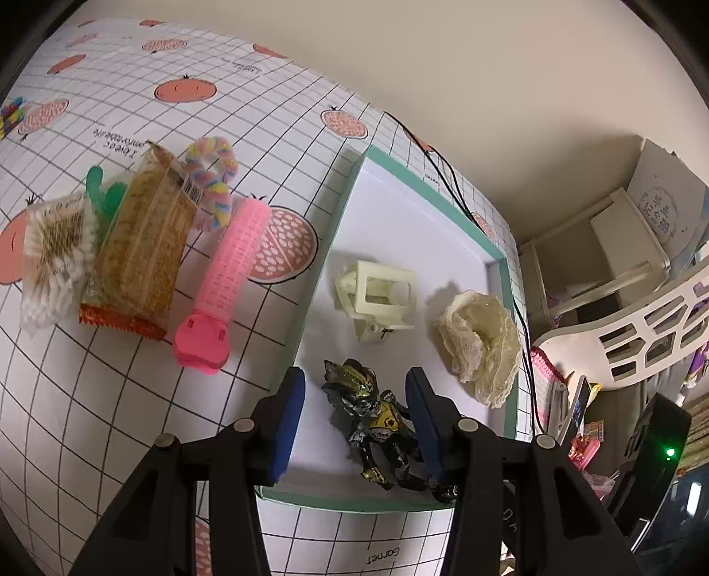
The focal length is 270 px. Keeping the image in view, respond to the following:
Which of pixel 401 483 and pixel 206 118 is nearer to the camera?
pixel 401 483

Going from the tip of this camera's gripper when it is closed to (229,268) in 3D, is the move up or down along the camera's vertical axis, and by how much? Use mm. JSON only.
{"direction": "up", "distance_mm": 54}

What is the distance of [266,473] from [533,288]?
1.871 ft

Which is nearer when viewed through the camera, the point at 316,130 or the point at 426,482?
the point at 426,482

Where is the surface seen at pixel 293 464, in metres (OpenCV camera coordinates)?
(-0.034, 0.091, 0.134)

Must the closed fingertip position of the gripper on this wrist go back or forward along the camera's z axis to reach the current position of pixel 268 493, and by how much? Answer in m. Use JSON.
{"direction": "back", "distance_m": 0.027}

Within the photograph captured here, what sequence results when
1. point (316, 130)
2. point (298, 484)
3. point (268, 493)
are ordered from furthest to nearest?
point (316, 130)
point (298, 484)
point (268, 493)

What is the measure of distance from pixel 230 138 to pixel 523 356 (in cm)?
43.2

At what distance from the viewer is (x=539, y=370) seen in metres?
0.357

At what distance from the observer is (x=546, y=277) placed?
0.581 m

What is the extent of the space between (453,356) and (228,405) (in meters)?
0.173

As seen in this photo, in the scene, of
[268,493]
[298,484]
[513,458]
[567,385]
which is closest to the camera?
[513,458]

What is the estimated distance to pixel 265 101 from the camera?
22.8 cm

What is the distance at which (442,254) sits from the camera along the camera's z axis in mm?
281

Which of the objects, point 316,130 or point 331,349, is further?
point 316,130

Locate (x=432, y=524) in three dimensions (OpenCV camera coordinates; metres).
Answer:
(0.066, 0.184, 0.165)

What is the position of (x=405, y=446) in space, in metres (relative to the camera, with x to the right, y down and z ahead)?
(0.031, 0.085, 0.146)

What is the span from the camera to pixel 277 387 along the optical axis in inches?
5.55

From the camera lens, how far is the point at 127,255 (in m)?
0.087

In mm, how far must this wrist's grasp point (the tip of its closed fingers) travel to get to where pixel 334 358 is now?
44

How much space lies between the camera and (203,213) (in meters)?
0.134

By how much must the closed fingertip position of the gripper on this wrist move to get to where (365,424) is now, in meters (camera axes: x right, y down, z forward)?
(0.007, 0.033, 0.013)

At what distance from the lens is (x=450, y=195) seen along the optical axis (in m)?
0.362

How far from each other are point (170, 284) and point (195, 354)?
1.53 inches

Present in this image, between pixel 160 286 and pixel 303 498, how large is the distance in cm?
13.0

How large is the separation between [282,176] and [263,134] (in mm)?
59

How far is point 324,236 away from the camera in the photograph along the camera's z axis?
0.201 metres
